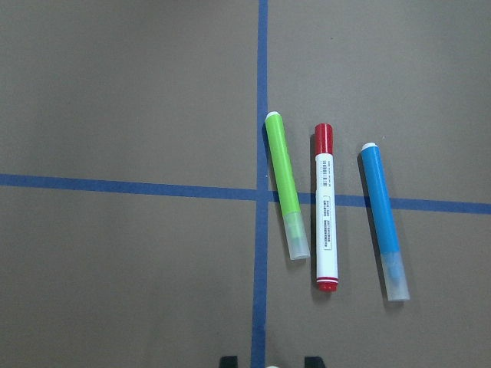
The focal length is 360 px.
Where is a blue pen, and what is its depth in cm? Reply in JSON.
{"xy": [394, 276], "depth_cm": 26.6}
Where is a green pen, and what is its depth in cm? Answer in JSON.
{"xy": [281, 165], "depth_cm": 29.8}
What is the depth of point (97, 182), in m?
0.293
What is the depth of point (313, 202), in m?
0.298
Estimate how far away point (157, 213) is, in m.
0.285
